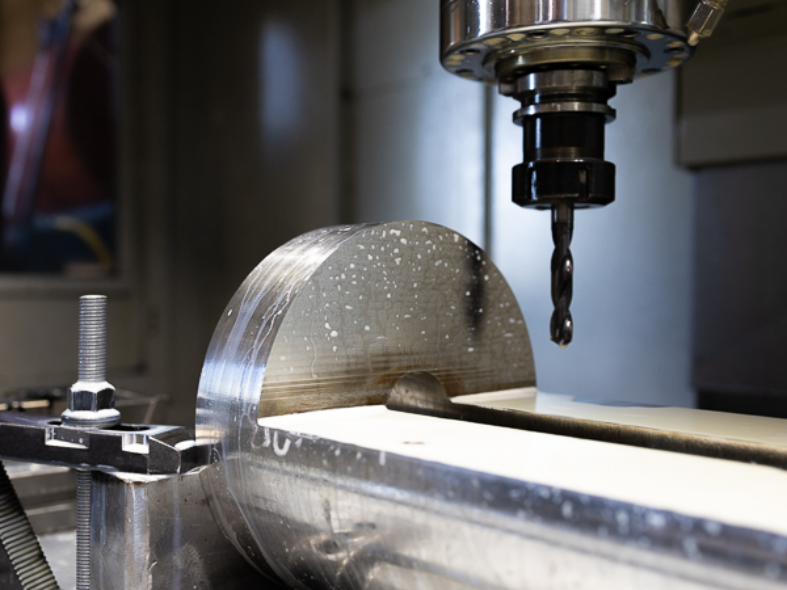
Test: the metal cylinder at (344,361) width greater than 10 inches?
no
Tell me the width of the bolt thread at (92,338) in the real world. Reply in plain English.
roughly 0.6 inches
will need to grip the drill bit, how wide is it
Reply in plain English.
Looks like 0.5 inches.
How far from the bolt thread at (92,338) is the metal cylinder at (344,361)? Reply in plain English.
Roughly 5.7 inches in a straight line.
